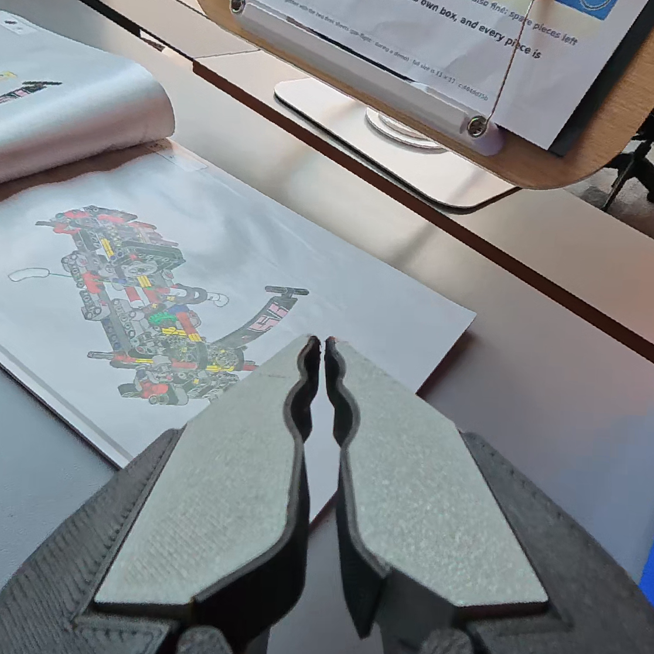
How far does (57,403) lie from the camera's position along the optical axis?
0.187 m

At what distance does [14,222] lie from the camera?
0.255 m

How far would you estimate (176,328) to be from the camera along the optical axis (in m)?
0.228

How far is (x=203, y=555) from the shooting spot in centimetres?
6.6

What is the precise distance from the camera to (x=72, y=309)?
222mm

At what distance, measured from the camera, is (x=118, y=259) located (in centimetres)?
25.2

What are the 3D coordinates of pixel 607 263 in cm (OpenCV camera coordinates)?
(21.8, -4.4, 37.9)

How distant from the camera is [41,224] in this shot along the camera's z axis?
257mm

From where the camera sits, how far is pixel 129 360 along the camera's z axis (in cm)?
20.8

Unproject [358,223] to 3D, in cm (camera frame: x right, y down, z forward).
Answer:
(2.1, -6.6, 33.9)

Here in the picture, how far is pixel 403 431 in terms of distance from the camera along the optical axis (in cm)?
9.4
